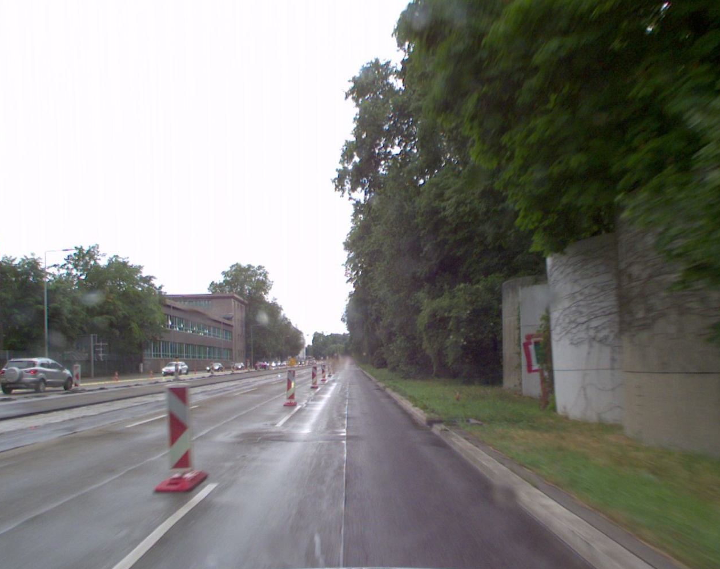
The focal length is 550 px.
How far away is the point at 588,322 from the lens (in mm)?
13039

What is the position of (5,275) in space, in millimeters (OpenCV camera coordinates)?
(-28728, -614, 44648)

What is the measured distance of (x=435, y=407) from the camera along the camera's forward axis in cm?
1445

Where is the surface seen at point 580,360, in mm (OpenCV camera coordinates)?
(5149, 1790, 12951)

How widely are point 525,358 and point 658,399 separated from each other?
12.4 m

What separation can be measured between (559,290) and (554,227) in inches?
79.2

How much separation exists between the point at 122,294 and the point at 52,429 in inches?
2152

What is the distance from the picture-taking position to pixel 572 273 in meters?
13.6

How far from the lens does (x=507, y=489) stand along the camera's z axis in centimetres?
631

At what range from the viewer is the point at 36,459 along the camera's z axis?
8.20m

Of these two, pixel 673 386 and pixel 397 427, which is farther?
pixel 397 427

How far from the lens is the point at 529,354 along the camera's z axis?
2108 cm

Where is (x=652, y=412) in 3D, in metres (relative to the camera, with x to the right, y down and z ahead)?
(4.74, 2.06, 8.91)

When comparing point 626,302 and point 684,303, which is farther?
point 626,302

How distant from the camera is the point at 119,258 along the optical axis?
68162 mm

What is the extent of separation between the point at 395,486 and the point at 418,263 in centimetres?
2797

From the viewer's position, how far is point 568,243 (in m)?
13.8

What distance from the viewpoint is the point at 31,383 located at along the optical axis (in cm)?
2374

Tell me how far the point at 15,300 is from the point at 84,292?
12.5 metres

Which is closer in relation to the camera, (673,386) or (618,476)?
(618,476)

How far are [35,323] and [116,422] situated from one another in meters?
39.3

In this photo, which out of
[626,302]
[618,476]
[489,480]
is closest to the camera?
[618,476]

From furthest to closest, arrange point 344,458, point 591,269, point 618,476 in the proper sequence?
point 591,269 > point 344,458 > point 618,476
